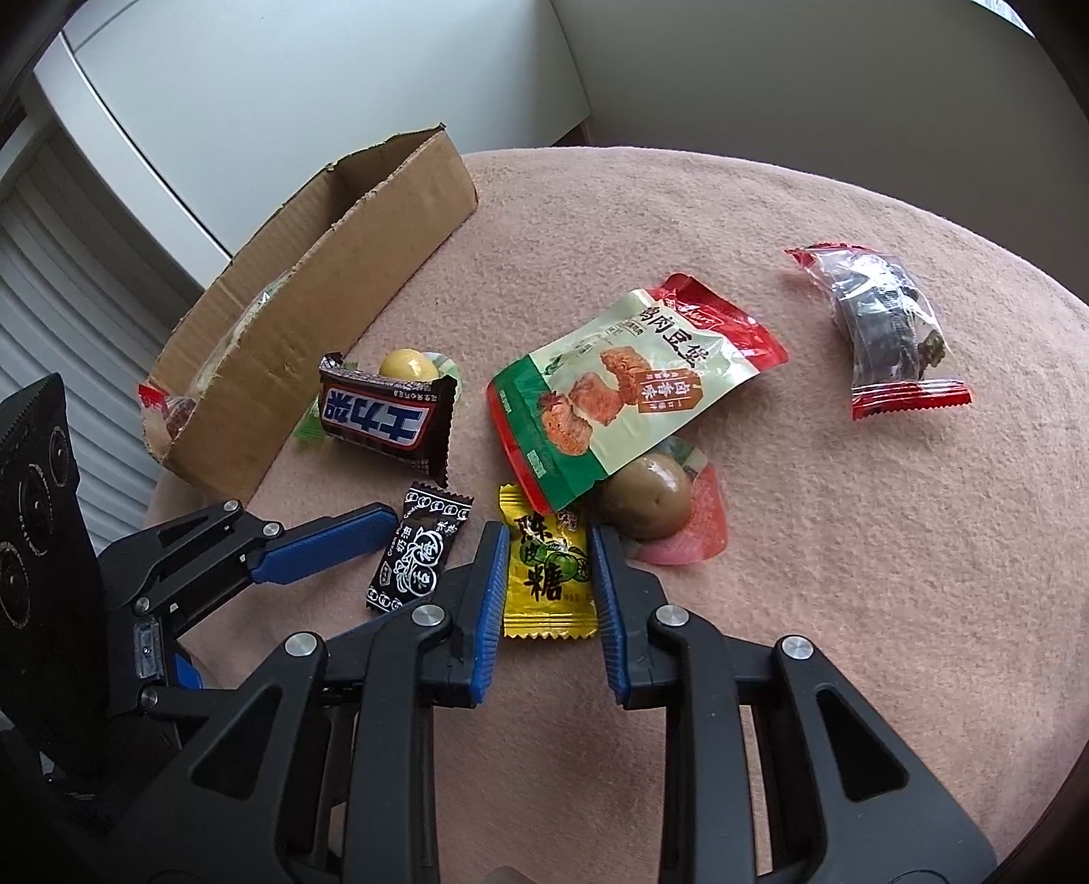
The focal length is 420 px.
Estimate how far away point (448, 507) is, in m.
0.139
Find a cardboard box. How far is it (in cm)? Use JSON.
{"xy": [368, 219], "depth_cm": 18.5}
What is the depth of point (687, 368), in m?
0.121
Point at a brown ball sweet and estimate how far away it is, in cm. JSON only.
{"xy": [644, 498], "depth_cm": 11.1}
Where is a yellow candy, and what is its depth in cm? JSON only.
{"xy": [402, 363], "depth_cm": 17.0}
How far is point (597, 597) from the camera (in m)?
0.100
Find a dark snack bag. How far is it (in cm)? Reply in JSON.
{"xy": [417, 553], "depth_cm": 12.9}
